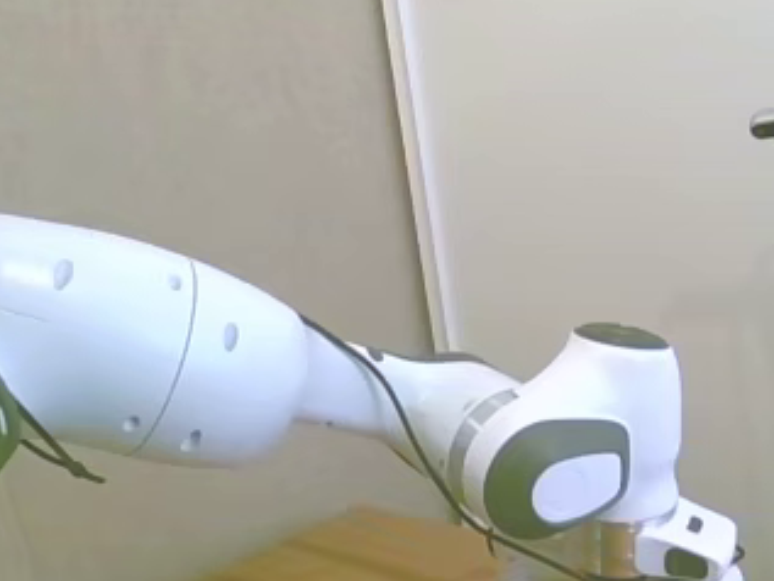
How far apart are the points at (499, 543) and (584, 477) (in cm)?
17.4
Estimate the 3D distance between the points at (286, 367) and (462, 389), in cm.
19.2
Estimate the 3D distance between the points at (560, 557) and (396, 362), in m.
0.20
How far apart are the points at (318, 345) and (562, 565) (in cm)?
26.4
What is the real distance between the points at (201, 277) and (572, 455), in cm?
25.4
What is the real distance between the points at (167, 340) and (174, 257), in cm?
5.3
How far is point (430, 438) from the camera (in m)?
0.68
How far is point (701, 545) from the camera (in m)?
0.70
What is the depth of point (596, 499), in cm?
64.2
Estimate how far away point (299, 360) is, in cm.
52.1
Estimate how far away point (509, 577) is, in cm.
77.4
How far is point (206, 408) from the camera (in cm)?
48.5
